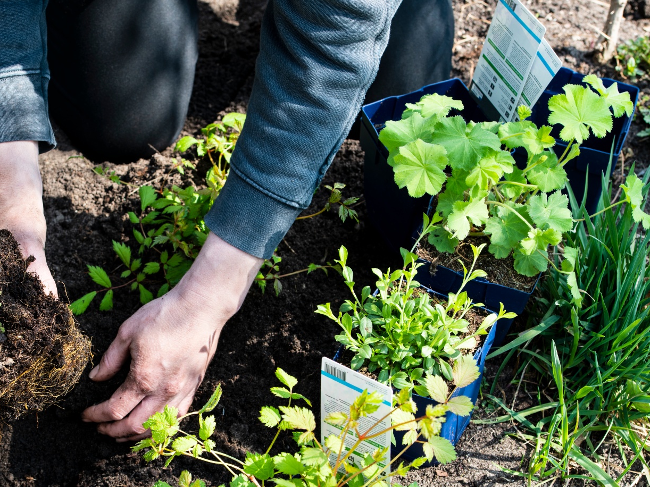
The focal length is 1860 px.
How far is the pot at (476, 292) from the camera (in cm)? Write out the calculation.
Opposite edges: (415, 276), (522, 311)
Physical size ≈ 10.7 cm
Size in the image = √((522 - 415)² + (311 - 276)²) = 113 px
Depth = focal length · physical size / size in the image = 1860 · 10.7 / 113 = 176.1 cm
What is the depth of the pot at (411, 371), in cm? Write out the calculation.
Opposite edges: (366, 286), (455, 442)
Physical size ≈ 16.3 cm
Size in the image = √((455 - 366)² + (442 - 286)²) = 180 px
Depth = focal length · physical size / size in the image = 1860 · 16.3 / 180 = 168.4 cm
